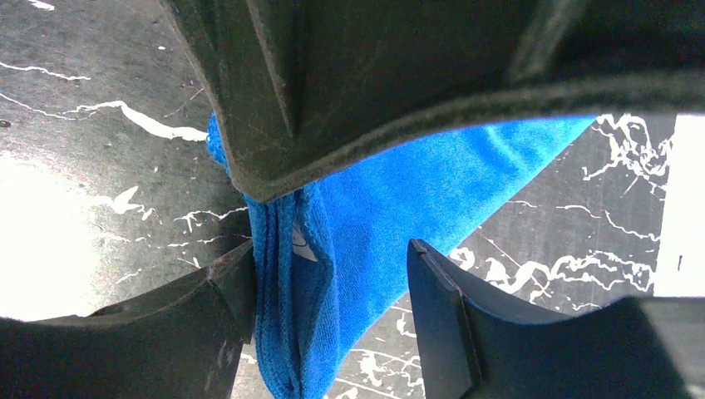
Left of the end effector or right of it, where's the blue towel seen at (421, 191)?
Measured against the claw, the blue towel seen at (421, 191) lies right.

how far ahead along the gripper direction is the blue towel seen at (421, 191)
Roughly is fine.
For the fingertips to be even with the blue towel seen at (421, 191), the arm must advance 6 centimeters.

